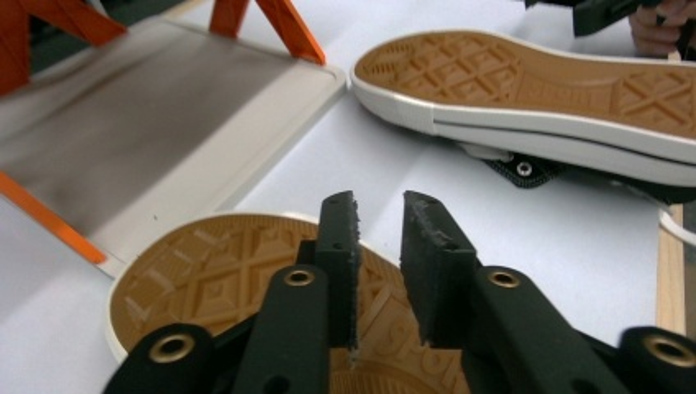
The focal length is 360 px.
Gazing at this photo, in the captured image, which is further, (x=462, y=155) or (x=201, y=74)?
(x=201, y=74)

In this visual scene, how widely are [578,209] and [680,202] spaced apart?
0.058m

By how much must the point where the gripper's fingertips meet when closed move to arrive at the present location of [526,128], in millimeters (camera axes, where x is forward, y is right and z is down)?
(92, 93, -47)

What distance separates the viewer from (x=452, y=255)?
75 millimetres

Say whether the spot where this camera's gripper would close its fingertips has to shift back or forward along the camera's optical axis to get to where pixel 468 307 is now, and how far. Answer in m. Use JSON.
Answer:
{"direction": "back", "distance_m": 0.037}

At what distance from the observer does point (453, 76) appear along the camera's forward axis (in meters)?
0.235

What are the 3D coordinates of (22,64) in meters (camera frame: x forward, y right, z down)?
(0.317, -0.291, -0.118)

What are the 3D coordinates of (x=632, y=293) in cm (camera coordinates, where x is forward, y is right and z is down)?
(19.6, 15.8, 5.3)

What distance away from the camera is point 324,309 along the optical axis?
62mm

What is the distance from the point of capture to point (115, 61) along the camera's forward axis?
34.6 centimetres

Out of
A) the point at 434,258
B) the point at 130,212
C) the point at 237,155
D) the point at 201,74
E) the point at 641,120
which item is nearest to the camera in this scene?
the point at 434,258

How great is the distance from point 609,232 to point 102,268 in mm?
304

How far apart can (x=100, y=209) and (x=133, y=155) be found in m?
0.050

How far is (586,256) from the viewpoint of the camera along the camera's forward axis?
210 millimetres

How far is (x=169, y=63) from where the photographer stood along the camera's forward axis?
0.342 m

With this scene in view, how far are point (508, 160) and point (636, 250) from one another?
0.092 m

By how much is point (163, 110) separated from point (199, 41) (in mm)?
112

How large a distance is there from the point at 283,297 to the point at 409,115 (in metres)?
0.196

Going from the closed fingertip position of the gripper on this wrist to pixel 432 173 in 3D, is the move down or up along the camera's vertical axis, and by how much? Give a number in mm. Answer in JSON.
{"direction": "up", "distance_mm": 25}

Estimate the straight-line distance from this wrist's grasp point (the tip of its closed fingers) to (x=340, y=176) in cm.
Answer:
14.5

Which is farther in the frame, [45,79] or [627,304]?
[45,79]

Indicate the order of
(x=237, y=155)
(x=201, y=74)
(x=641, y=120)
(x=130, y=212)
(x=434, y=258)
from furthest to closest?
(x=201, y=74) → (x=237, y=155) → (x=130, y=212) → (x=641, y=120) → (x=434, y=258)

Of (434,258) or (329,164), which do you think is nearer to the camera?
(434,258)

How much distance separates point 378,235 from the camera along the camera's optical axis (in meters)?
0.224

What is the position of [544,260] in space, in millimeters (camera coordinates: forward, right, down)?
(210, 116, 37)

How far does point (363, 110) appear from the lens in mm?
303

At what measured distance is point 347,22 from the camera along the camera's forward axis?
1.321 feet
